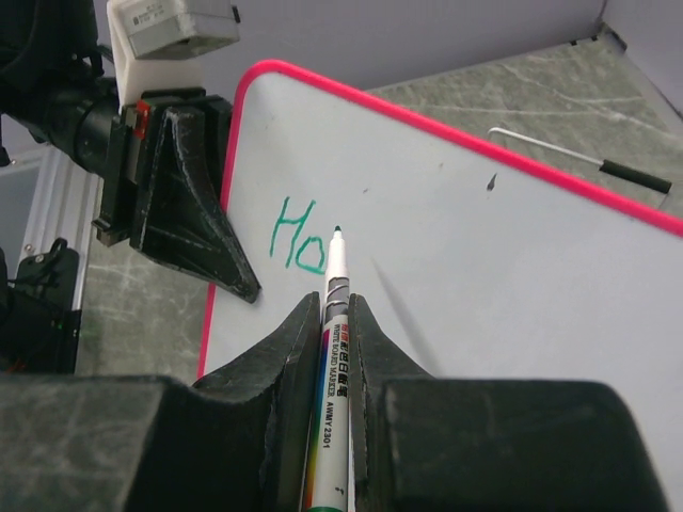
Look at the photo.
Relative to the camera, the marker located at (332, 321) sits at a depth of 0.140 metres.
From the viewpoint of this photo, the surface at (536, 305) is 0.186 metres away.
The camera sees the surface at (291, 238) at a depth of 0.241 metres.
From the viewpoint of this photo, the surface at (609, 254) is 0.167 metres away.
